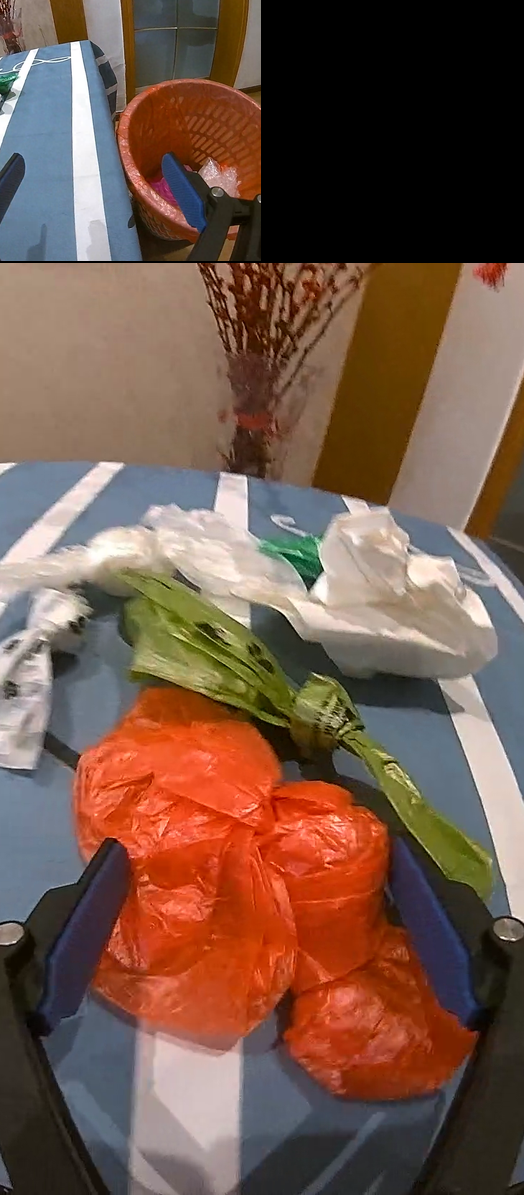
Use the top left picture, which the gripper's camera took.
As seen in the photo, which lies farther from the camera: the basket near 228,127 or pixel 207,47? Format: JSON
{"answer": "pixel 207,47"}
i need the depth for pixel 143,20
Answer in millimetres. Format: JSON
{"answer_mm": 1143}
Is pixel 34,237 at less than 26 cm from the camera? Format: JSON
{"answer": true}
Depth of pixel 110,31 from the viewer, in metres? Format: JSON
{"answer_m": 0.876}
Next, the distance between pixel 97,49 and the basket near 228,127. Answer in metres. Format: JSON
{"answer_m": 0.449}
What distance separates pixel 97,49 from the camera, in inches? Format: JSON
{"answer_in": 21.1}
